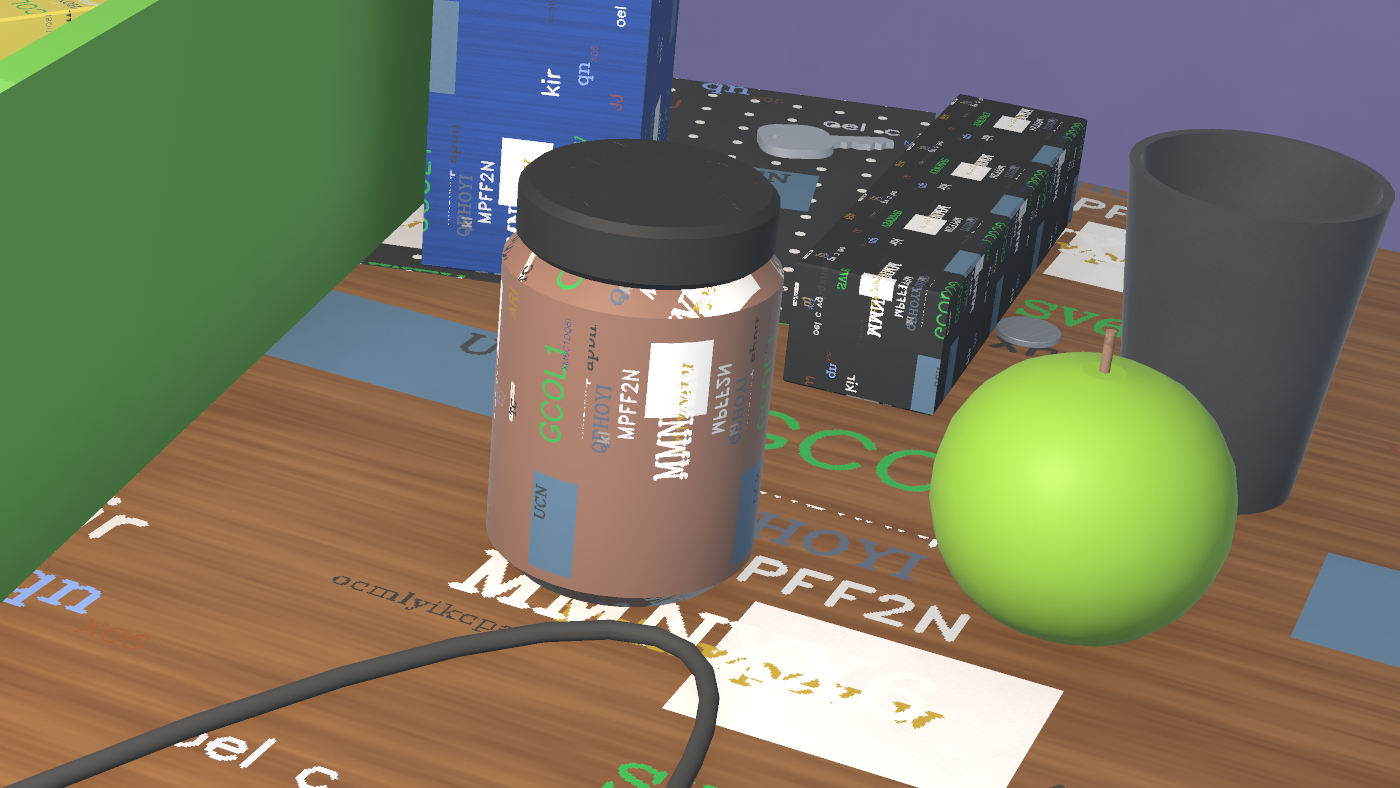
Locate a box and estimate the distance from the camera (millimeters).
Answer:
(933,254), 729 millimeters

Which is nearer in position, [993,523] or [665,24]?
[993,523]

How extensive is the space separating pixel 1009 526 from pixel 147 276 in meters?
0.219

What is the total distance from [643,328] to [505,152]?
0.680 ft

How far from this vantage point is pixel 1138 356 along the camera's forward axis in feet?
2.208

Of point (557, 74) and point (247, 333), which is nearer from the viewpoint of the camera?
point (247, 333)

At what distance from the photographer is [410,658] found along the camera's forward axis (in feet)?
1.872

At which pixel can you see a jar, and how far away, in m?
[634,370], 0.574 m

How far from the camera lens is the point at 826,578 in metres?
0.628

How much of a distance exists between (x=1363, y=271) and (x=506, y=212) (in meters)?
0.257

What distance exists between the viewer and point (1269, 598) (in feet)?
2.098

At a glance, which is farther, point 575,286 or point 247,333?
point 247,333

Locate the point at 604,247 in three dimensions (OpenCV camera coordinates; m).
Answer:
(-0.021, -0.032, 0.566)

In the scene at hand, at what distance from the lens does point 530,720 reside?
55.9cm

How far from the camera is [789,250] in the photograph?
82.1 centimetres

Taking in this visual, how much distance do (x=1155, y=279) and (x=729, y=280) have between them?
137 mm

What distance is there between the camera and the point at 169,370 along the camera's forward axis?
0.652 metres

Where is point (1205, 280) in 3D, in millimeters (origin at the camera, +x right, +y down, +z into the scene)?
(127, -29, 646)

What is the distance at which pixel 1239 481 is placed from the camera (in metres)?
0.674
